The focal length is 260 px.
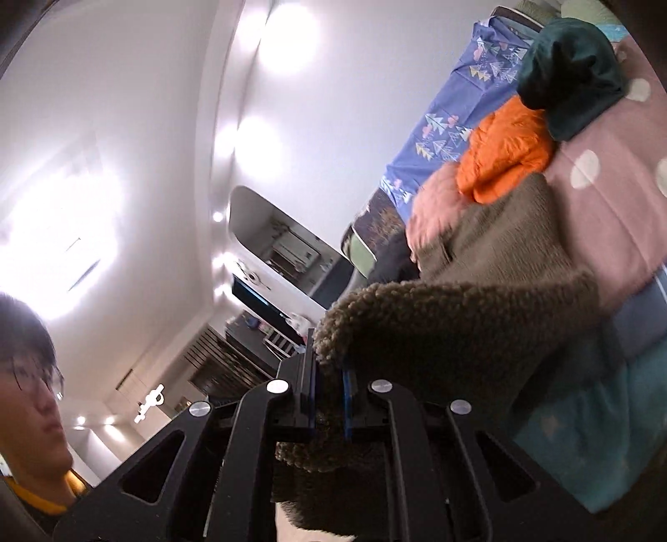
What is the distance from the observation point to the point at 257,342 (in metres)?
4.618

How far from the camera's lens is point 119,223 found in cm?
188.8

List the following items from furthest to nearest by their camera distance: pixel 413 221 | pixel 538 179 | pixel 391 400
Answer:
1. pixel 413 221
2. pixel 538 179
3. pixel 391 400

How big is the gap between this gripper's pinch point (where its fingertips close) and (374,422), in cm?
6.3

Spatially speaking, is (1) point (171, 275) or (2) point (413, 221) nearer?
(2) point (413, 221)

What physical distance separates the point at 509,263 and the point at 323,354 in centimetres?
30.3

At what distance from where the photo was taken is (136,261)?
2432mm

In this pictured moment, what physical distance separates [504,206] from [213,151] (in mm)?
2526

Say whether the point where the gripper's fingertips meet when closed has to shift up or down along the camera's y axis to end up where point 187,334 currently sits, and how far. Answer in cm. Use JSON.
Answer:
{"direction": "down", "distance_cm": 115.3}

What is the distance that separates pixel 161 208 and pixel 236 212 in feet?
3.708

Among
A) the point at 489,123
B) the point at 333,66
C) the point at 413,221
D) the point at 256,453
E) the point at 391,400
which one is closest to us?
the point at 256,453

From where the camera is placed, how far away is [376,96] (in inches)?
53.54

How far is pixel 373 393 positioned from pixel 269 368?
4935 millimetres

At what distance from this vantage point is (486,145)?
0.389 metres

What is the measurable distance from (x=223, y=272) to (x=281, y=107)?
121.76 inches

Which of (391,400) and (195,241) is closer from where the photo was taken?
(391,400)

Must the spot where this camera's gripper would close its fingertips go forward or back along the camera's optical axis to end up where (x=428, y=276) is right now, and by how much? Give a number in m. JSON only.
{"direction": "forward", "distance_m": 0.398}

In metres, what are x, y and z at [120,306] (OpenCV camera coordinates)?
(-2.710, 0.419, 2.477)

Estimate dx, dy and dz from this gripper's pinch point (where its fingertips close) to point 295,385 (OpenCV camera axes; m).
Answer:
(-0.013, 0.003, -0.044)

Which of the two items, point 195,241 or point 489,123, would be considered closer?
point 489,123

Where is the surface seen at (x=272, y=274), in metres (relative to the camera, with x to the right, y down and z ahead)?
(-0.809, 0.011, 3.542)

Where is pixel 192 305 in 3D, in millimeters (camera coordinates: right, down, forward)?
(-2488, 572, 4163)

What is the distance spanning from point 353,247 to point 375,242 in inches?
9.72

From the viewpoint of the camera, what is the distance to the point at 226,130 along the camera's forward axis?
2057 mm

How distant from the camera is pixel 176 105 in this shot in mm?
1614

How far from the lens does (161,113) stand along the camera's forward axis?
5.022 feet

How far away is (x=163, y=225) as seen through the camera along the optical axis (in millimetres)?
2527
